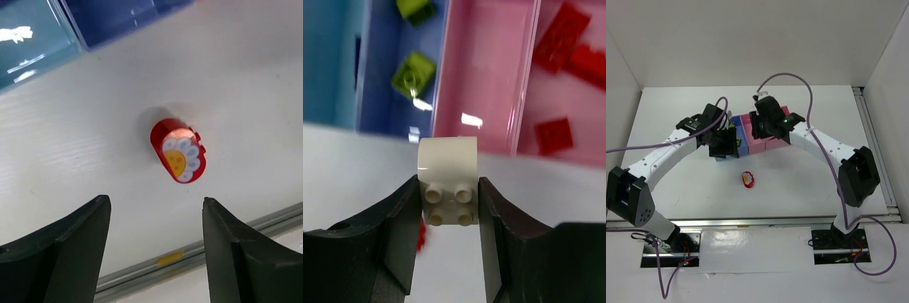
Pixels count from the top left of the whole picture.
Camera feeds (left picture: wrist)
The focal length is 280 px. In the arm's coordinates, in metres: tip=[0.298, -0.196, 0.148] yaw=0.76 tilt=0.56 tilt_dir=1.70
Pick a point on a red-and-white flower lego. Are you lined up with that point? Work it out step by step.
Red-and-white flower lego: pixel (178, 150)
Where the gripper would land: (109, 132)
Error right in the picture ≈ 0.059 m
Error up in the picture ≈ -0.015 m
Picture right, in the arm's axes = (cos(yaw), sin(yaw)) = (cos(0.76), sin(0.76)) = (0.725, 0.689)
Picture up, in the arm's axes = (-sin(yaw), cos(yaw)) = (-0.689, 0.725)
Move = error right × picture right + error up × picture up = 0.059 × (0.725, 0.689) + (-0.015) × (-0.689, 0.725) = (0.053, 0.030) m
Target = tip + move = (0.298, -0.196) + (0.053, 0.030) = (0.351, -0.166) m
Distance to move = √(0.053² + 0.030²) = 0.061 m
Lined up (within 0.02 m)? 0.061 ≥ 0.02, so no
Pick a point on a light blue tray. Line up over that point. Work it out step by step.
Light blue tray: pixel (2, 42)
Where the gripper would land: (109, 132)
Error right in the picture ≈ -0.074 m
Error up in the picture ≈ 0.079 m
Picture right, in the arm's axes = (cos(yaw), sin(yaw)) = (cos(0.76), sin(0.76)) = (0.725, 0.689)
Picture up, in the arm's axes = (-sin(yaw), cos(yaw)) = (-0.689, 0.725)
Move = error right × picture right + error up × picture up = -0.074 × (0.725, 0.689) + 0.079 × (-0.689, 0.725) = (-0.108, 0.006) m
Target = tip + move = (0.298, -0.196) + (-0.108, 0.006) = (0.190, -0.190) m
Distance to move = √((-0.108)² + 0.006²) = 0.108 m
Lined up already (within 0.02 m)? 0.108 ≥ 0.02, so no
